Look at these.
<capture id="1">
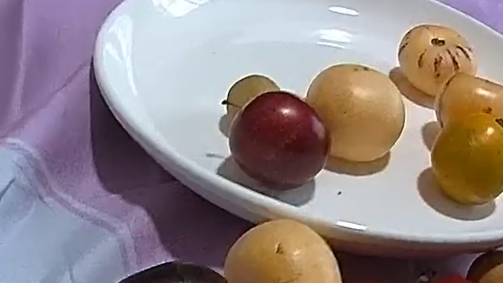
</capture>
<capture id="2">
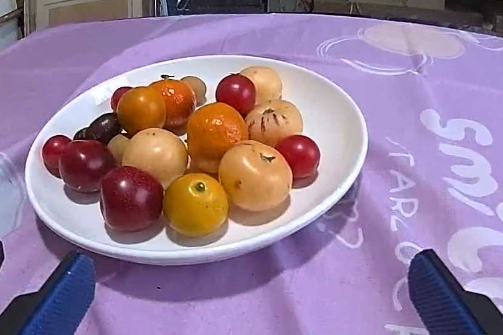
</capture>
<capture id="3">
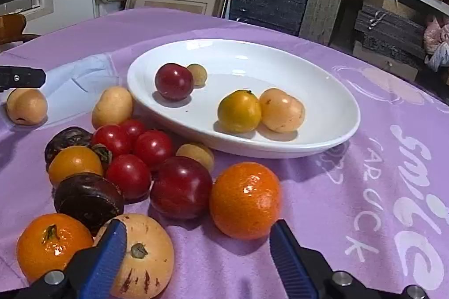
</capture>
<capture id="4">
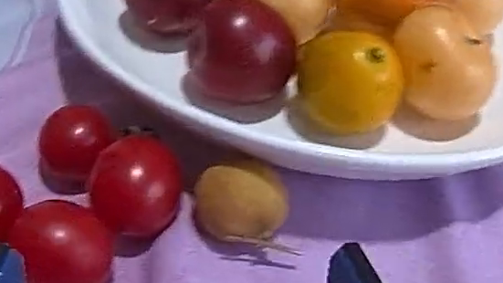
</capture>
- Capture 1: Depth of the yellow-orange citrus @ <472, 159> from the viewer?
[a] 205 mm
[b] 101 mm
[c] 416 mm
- [a] 205 mm
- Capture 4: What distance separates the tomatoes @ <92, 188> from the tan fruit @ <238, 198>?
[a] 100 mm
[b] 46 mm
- [b] 46 mm
